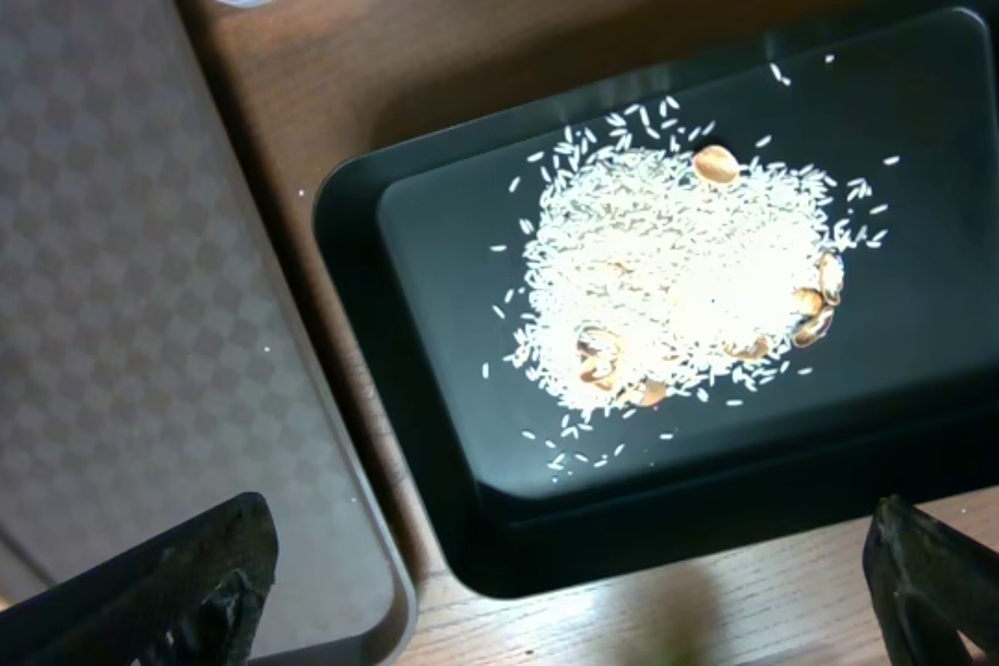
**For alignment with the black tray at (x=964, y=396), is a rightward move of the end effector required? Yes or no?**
Yes

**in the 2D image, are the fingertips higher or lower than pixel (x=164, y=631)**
The fingertips are higher in the 2D image.

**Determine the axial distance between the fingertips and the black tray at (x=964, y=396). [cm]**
The black tray at (x=964, y=396) is 15.5 cm ahead.

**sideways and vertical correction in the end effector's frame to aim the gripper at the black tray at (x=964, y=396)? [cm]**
It's 17.5 cm right and 6.4 cm down in the gripper's frame.

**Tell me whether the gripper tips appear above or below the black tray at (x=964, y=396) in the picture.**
The gripper tips appear below the black tray at (x=964, y=396) in the picture.

